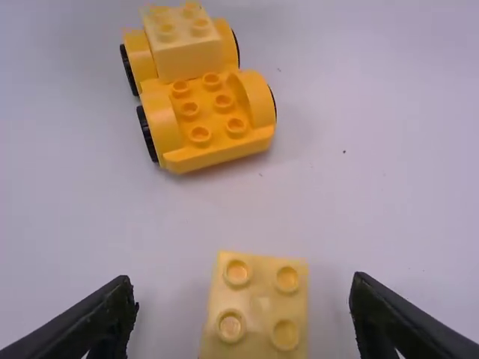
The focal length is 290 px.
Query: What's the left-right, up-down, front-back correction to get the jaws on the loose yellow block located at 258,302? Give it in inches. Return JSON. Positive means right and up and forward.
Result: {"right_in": 0.2, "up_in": 0.0, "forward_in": -0.2}
